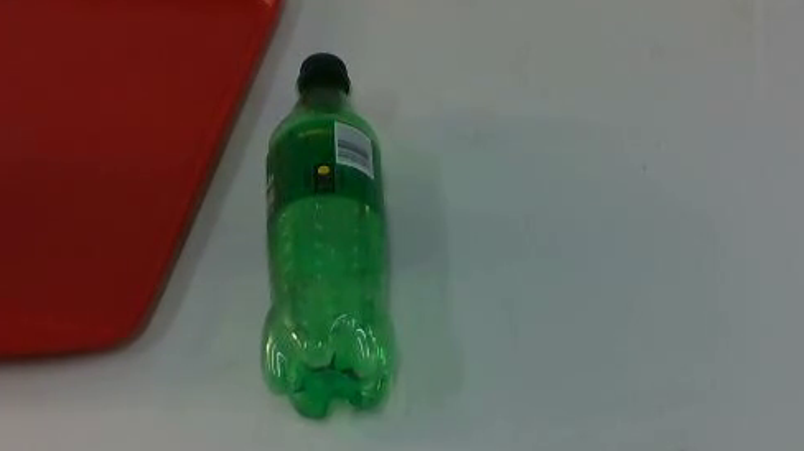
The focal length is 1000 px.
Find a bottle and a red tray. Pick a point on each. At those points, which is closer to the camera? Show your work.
Bottle: pixel (328, 348), depth ~ 46.4 cm
Red tray: pixel (89, 56), depth ~ 67.2 cm
Comparison: 46.4 < 67.2
Closer: bottle
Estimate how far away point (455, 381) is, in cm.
48.6
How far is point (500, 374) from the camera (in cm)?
48.8
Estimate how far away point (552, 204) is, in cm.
56.4
